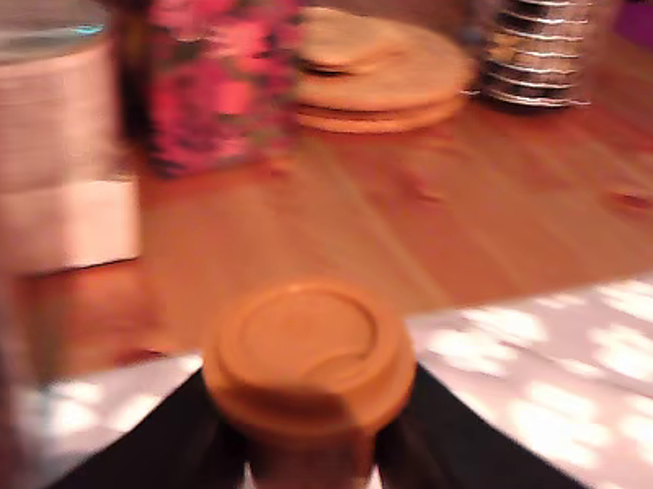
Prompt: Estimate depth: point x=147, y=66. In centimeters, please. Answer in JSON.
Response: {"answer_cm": 41.3}

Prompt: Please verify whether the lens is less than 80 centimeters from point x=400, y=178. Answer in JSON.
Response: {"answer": true}

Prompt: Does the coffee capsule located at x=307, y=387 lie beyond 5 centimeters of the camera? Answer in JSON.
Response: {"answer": true}

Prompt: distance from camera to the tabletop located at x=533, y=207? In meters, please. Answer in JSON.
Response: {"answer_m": 0.463}

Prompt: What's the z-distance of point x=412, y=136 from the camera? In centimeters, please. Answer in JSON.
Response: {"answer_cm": 52.9}

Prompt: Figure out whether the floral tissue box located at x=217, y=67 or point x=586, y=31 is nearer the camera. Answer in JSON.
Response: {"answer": "floral tissue box located at x=217, y=67"}

